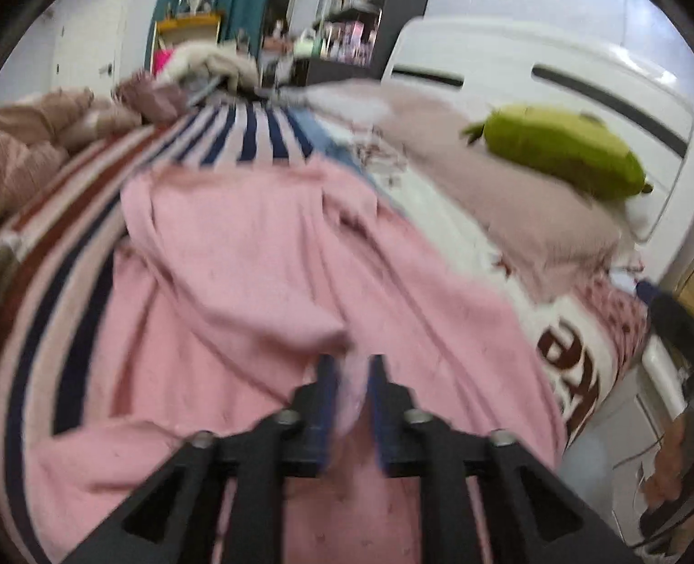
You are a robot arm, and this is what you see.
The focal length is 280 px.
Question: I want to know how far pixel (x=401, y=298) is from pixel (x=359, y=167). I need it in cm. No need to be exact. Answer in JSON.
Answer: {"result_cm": 36}

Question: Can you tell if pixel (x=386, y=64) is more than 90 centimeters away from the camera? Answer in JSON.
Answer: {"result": true}

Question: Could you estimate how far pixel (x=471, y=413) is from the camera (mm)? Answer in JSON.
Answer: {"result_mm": 147}

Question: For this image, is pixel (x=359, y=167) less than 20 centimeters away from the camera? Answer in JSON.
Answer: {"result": false}

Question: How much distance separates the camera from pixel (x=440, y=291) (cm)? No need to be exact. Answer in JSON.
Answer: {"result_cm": 21}

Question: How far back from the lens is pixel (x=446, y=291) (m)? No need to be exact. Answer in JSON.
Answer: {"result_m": 0.21}

